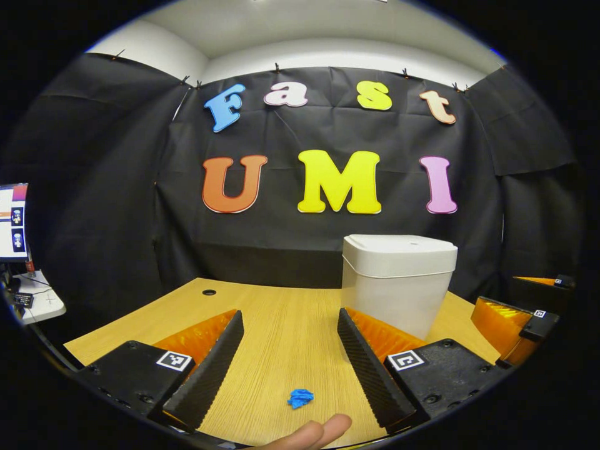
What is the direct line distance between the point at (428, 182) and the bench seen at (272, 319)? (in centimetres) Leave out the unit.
87.3
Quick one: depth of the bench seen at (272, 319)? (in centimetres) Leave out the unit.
49.9
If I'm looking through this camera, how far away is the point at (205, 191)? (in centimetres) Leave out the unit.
81.6
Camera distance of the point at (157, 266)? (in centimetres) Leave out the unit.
79.2
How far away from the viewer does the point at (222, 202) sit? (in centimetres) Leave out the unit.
81.5
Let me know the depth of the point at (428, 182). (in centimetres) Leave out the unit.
75.2
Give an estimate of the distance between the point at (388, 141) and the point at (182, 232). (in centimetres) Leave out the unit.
107.8
